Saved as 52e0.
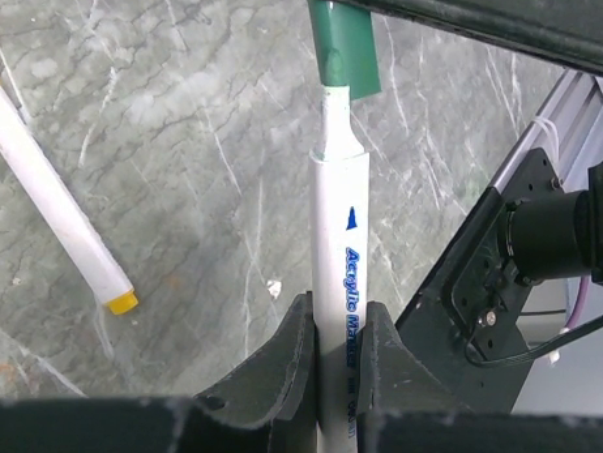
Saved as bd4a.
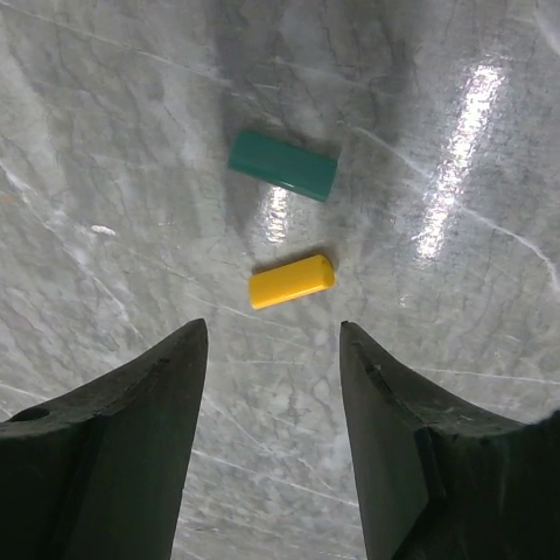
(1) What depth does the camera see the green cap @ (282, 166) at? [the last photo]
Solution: About 12.9 cm
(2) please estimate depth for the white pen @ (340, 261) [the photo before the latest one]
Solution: About 10.9 cm
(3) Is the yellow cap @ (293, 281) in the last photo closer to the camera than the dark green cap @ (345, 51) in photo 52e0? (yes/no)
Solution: No
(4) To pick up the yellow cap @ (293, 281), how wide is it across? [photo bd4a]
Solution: About 1.3 cm
